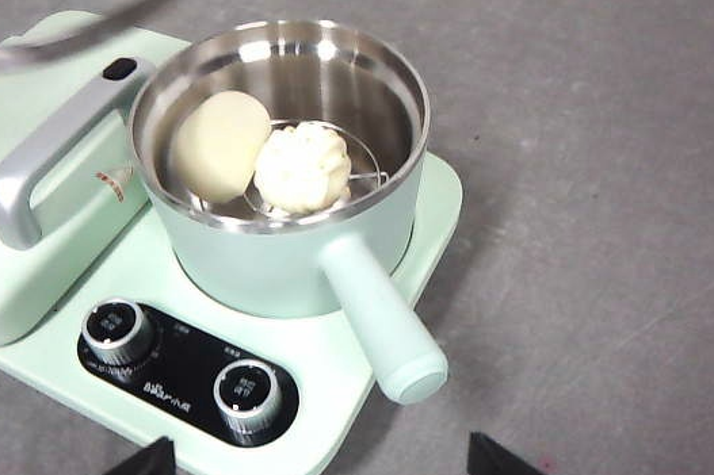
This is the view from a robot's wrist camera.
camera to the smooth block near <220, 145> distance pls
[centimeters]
Maybe 34 cm.
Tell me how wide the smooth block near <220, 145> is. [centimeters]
That'd be about 6 cm.
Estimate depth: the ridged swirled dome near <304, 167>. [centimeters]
Estimated at 33 cm.
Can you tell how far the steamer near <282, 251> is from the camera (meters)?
Somewhere near 0.30 m.
